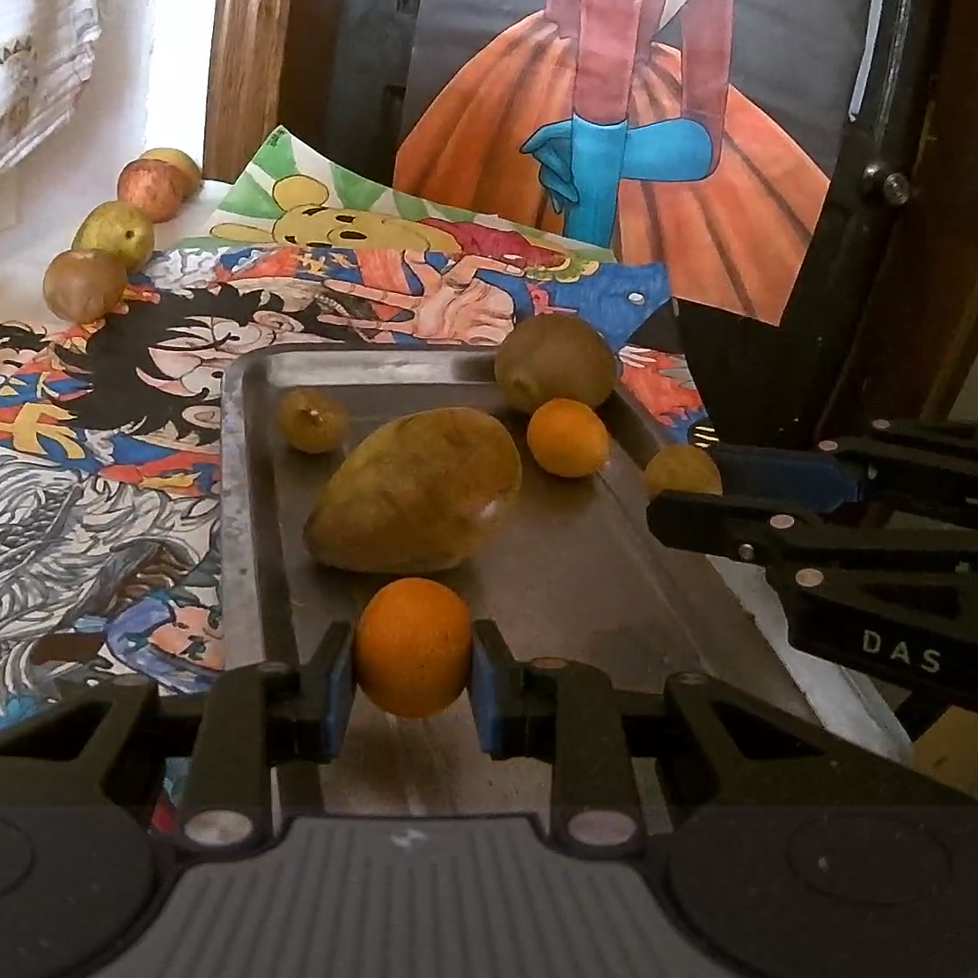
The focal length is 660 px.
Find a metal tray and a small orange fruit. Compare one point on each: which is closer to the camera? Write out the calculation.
Metal tray: at (578, 582), depth ≈ 22.6 cm
Small orange fruit: at (412, 649), depth ≈ 13.2 cm
Compare the depths: 13.2 < 22.6
Closer to the camera: small orange fruit
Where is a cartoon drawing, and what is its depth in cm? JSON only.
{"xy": [598, 133], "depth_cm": 72.3}
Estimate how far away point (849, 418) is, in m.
0.830
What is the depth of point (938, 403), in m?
0.612
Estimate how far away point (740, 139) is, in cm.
69.5
